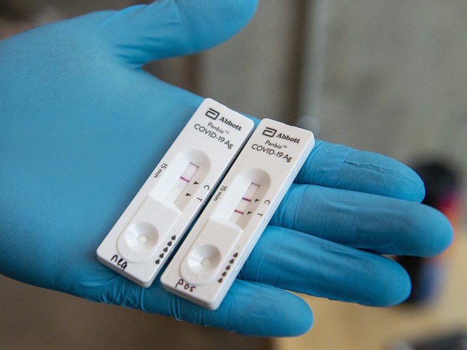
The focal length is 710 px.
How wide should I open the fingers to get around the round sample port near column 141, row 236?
11 millimeters
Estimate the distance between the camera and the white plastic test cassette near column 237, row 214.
245 millimeters
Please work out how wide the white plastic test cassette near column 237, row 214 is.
20 millimeters
